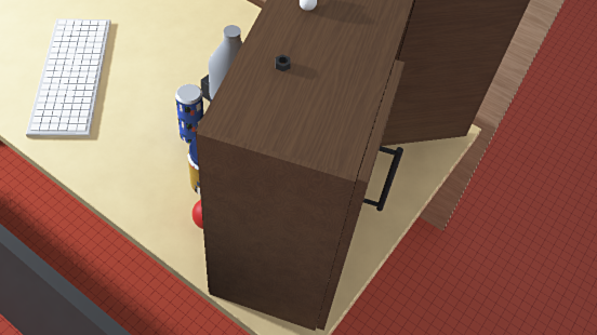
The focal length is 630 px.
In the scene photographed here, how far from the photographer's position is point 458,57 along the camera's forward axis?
116.4 cm

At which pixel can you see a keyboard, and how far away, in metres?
[70,80], 1.368 metres

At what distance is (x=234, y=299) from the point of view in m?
1.105

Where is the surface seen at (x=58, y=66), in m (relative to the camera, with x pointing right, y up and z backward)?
(-0.539, 0.228, -1.389)

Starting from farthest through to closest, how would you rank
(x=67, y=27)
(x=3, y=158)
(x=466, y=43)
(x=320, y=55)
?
(x=3, y=158)
(x=67, y=27)
(x=466, y=43)
(x=320, y=55)

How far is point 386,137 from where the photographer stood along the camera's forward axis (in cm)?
132.6

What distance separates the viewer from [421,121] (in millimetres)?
1304

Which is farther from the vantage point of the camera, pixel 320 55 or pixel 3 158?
pixel 3 158

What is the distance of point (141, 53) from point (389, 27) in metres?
0.758

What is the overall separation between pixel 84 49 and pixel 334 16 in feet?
2.521

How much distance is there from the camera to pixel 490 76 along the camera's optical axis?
1.228m

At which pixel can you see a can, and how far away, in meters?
(188, 110), 1.223 meters

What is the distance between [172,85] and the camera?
4.608ft

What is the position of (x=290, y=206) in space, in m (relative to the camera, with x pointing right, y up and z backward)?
(-0.011, -0.051, -0.813)

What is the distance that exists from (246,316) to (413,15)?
0.589m

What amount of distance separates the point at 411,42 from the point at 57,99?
75.5 cm

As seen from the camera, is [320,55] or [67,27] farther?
[67,27]

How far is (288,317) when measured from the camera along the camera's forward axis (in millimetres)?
1089

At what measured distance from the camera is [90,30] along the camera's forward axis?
57.69 inches
